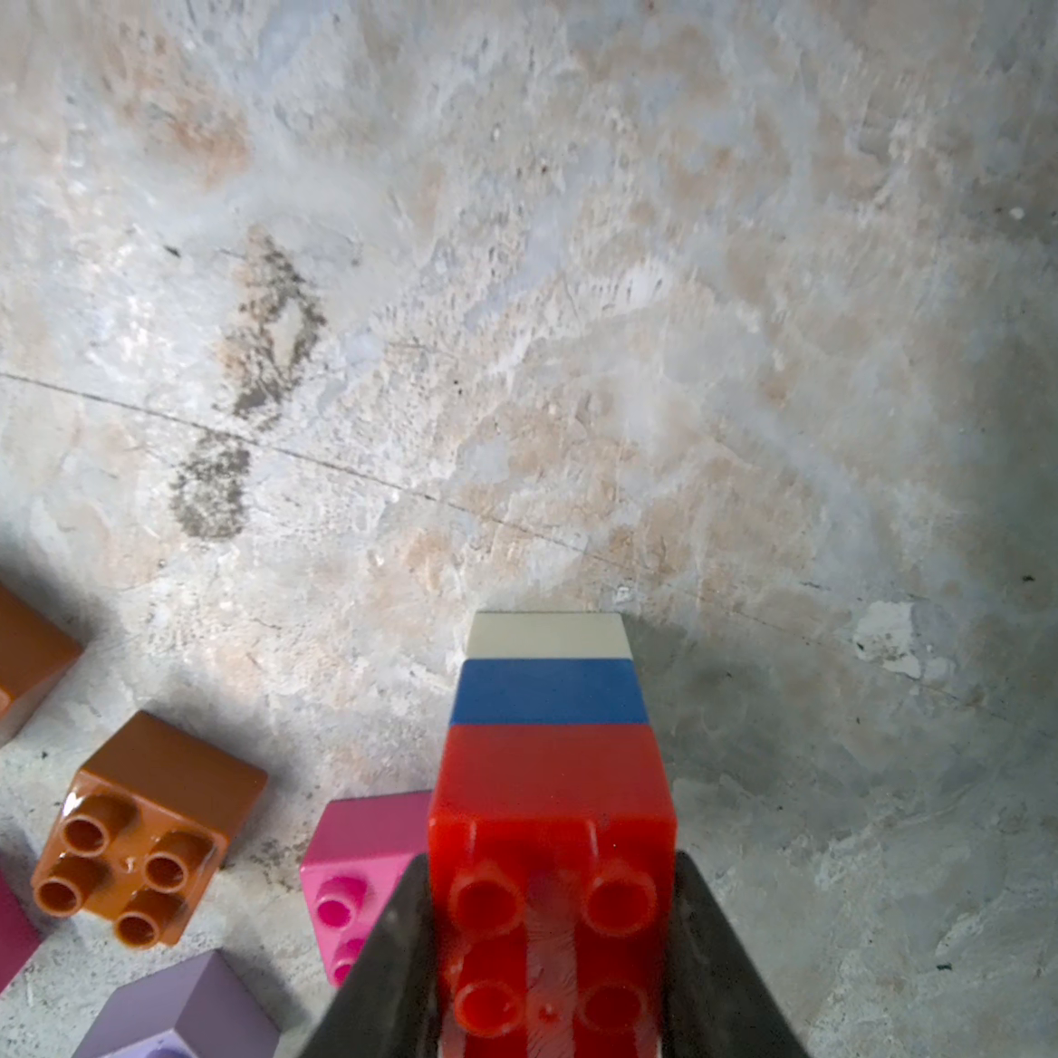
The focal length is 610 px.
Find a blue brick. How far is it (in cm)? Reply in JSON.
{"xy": [508, 692], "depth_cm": 10.1}
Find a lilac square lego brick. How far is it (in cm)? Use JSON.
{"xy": [182, 1028], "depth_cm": 14.0}
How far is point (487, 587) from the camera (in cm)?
12.7
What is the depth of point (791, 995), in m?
0.16
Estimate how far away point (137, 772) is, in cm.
12.2
